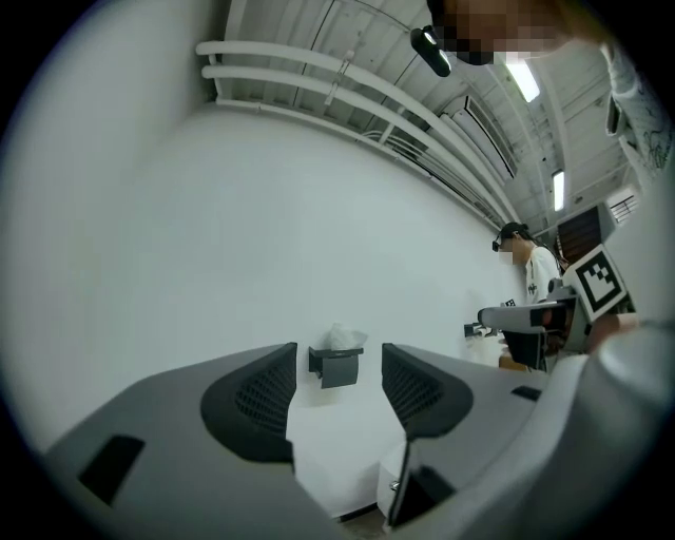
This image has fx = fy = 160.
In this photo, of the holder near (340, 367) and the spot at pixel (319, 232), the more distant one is the spot at pixel (319, 232).
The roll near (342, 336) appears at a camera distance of 20.4 inches.
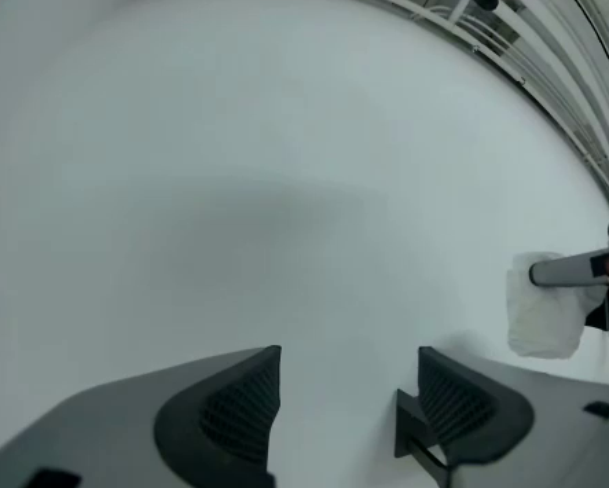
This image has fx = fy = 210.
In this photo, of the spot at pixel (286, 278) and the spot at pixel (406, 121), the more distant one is the spot at pixel (406, 121).
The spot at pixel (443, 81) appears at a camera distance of 17.6 inches.
